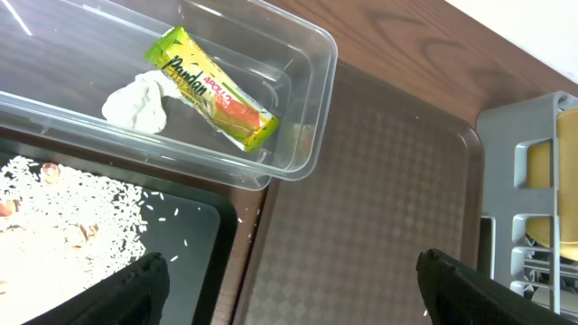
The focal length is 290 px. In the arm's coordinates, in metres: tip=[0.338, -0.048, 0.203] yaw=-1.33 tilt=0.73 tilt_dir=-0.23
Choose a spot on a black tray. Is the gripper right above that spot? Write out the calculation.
Black tray: pixel (195, 244)
Spot straight below the gripper: (208, 232)
Gap right in the image ~ -0.012 m
Gap up in the image ~ -0.011 m
Image right, in the arm's axes = (cos(yaw), sin(yaw)) = (cos(-1.33), sin(-1.33)) = (0.238, -0.971)
Image up, in the arm's axes = (-sin(yaw), cos(yaw)) = (0.971, 0.238)
Move = gap right * image right + gap up * image up = -0.012 * (0.238, -0.971) + (-0.011) * (0.971, 0.238) = (-0.014, 0.009) m
New position = tip + move = (0.338, -0.048) + (-0.014, 0.009) = (0.324, -0.039) m
Distance to move = sqrt((-0.014)**2 + 0.009**2) = 0.017 m
Lined up (within 0.02 m)? 0.017 < 0.02, so yes
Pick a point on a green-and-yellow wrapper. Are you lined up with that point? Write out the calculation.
Green-and-yellow wrapper: pixel (212, 88)
Spot straight below the gripper: (208, 232)
Gap right in the image ~ -0.008 m
Gap up in the image ~ 0.139 m
Image right, in the arm's axes = (cos(yaw), sin(yaw)) = (cos(-1.33), sin(-1.33)) = (0.238, -0.971)
Image up, in the arm's axes = (-sin(yaw), cos(yaw)) = (0.971, 0.238)
Move = gap right * image right + gap up * image up = -0.008 * (0.238, -0.971) + 0.139 * (0.971, 0.238) = (0.133, 0.041) m
New position = tip + move = (0.338, -0.048) + (0.133, 0.041) = (0.471, -0.007) m
Distance to move = sqrt(0.133**2 + 0.041**2) = 0.139 m
Lined up (within 0.02 m)? 0.139 >= 0.02, so no
